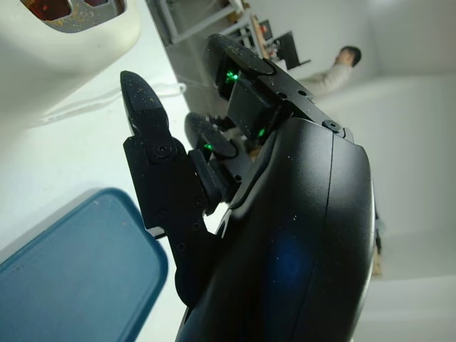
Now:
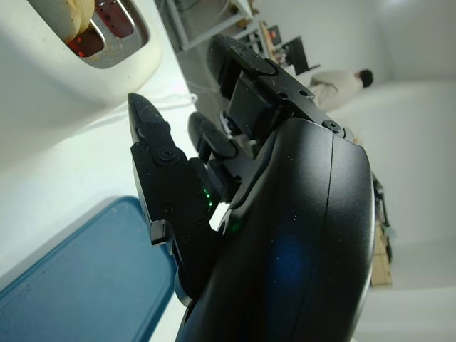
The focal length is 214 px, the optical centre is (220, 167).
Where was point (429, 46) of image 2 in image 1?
[417, 41]
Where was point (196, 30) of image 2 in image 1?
[186, 22]
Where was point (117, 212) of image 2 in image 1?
[99, 205]
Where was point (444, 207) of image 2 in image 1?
[431, 199]
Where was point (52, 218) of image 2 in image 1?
[26, 210]
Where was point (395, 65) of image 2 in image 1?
[384, 60]
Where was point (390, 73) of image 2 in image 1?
[379, 67]
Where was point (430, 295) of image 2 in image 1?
[418, 285]
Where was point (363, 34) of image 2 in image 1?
[353, 29]
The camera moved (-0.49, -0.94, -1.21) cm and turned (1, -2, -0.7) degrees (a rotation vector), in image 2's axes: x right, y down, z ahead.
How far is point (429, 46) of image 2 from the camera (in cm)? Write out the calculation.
In image 1: (417, 41)
Lens distortion: too large to triangulate
Depth ≈ 286.4 cm
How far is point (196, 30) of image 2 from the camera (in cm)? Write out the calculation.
In image 1: (186, 22)
Lens distortion: small
Without the rotation = (186, 22) rotated by (-1, 2, 0.7) degrees = (196, 28)
Shift in y = 28 − 30 = -2 px, too small to triangulate
Depth ≈ 258.5 cm
